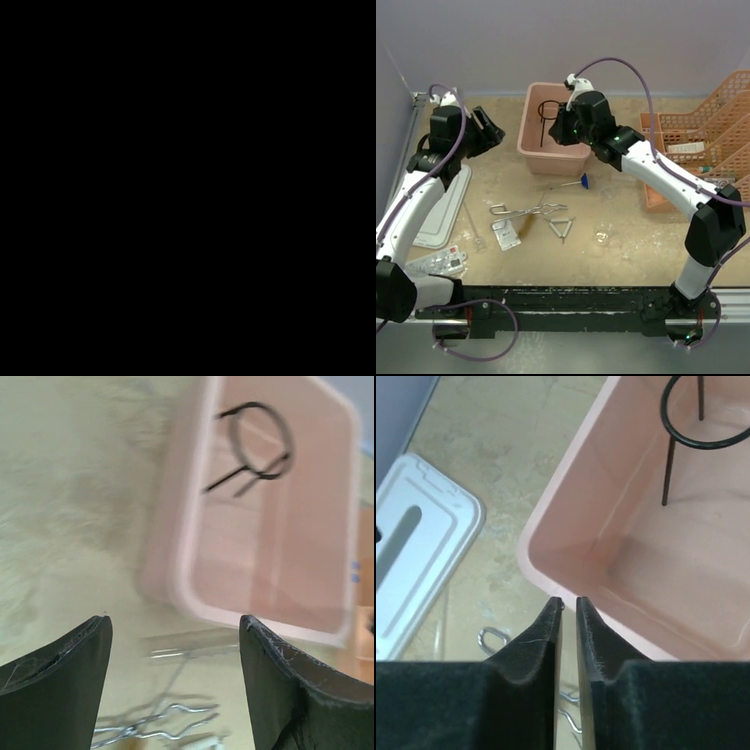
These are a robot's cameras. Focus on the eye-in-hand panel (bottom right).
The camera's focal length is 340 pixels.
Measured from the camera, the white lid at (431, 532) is 19.5 in away.
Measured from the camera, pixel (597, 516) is 12.7 in away.
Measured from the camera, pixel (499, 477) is 19.1 in away.
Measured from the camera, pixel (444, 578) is 18.9 in away.
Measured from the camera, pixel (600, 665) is 2.9 in away.
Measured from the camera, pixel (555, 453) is 17.8 in away.
